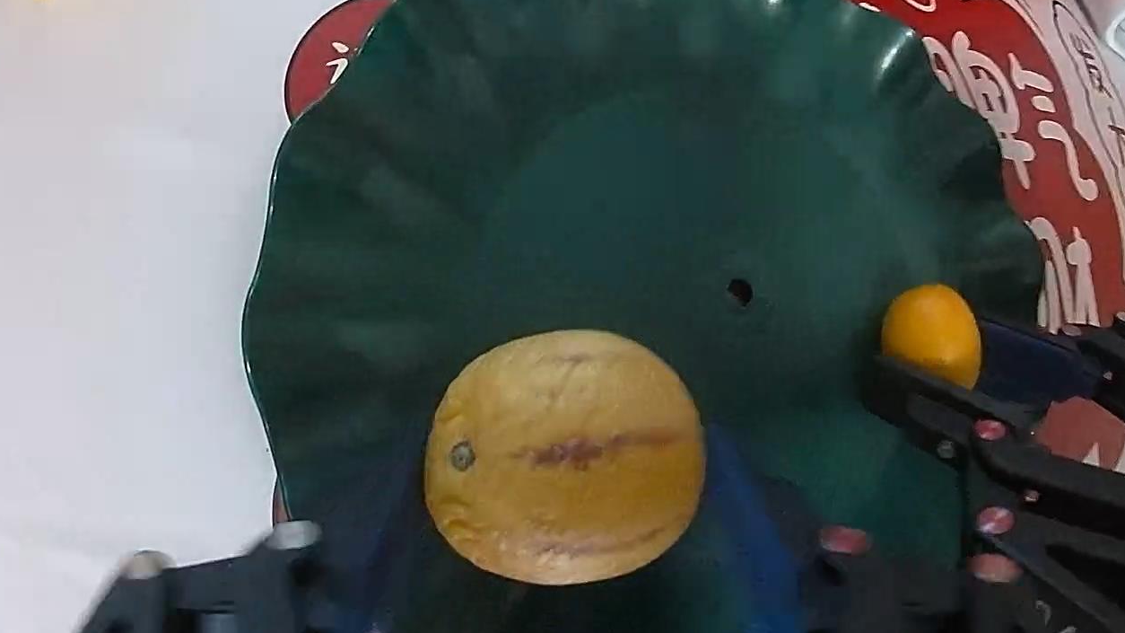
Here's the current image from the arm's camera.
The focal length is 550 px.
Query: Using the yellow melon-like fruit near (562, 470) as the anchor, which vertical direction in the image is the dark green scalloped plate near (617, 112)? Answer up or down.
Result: up
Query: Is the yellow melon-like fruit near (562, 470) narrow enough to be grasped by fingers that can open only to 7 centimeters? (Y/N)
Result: Y
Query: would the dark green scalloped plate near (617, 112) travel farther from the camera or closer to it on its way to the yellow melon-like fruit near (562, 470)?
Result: closer
